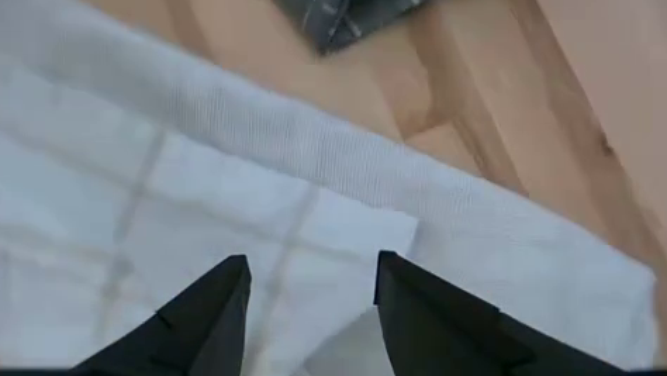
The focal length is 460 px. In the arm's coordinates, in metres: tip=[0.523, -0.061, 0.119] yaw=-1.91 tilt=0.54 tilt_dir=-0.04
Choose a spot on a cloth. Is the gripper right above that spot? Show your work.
Cloth: at (55, 164)
Going straight down, the gripper lands at: (332, 278)
Offset right in the picture ≈ -0.150 m
Offset up in the picture ≈ 0.062 m
Picture right, in the arm's axes = (cos(yaw), sin(yaw)) = (cos(-1.91), sin(-1.91)) = (-0.333, -0.943)
Picture up, in the arm's axes = (-sin(yaw), cos(yaw)) = (0.943, -0.333)
Move = offset right · picture right + offset up · picture up = -0.150 · (-0.333, -0.943) + 0.062 · (0.943, -0.333) = (0.108, 0.121) m
New position = tip + move = (0.523, -0.061) + (0.108, 0.121) = (0.631, 0.060) m
Distance to move = √(0.108² + 0.121²) = 0.162 m
Lined up (within 0.02 m)? 0.162 ≥ 0.02, so no
